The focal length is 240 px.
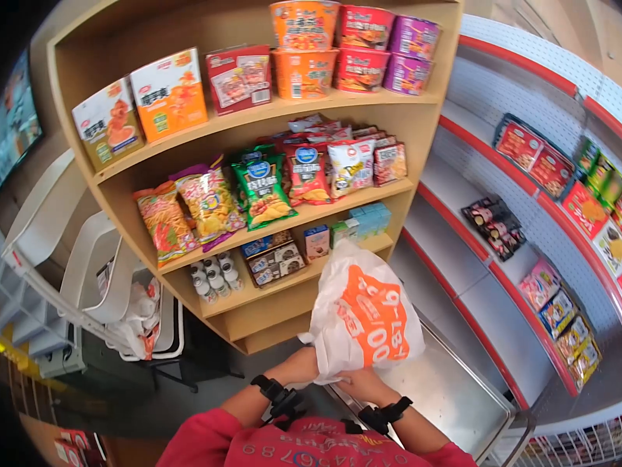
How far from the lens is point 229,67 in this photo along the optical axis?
0.327 metres

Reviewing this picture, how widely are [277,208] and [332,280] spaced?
23.0 cm

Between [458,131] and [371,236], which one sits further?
[371,236]

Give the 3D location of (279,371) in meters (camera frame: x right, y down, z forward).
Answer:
(-0.062, 0.244, 0.375)

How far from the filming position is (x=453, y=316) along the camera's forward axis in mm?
1211

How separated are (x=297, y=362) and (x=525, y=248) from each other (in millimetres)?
946

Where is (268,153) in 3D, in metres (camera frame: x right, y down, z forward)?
(-0.132, -0.239, 0.689)

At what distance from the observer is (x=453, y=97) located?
33.10 inches

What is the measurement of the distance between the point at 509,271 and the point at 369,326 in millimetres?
630

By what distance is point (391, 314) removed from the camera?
1.361ft

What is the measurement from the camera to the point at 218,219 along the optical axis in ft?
1.827

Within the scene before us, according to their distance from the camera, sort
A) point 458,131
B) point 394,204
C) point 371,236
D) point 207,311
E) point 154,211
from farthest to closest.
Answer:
1. point 371,236
2. point 394,204
3. point 207,311
4. point 458,131
5. point 154,211

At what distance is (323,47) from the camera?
34.4 cm

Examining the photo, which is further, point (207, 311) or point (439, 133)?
point (439, 133)

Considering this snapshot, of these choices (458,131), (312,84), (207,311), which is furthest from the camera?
(207,311)

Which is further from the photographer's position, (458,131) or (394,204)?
(394,204)

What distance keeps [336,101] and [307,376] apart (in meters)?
0.534

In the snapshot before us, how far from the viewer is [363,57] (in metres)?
0.386

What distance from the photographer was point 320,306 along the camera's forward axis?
1.610 feet

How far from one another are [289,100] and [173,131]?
0.230m

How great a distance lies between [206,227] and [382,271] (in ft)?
1.418

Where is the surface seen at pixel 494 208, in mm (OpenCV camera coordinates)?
(732, -106, 750)

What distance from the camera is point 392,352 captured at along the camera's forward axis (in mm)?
409
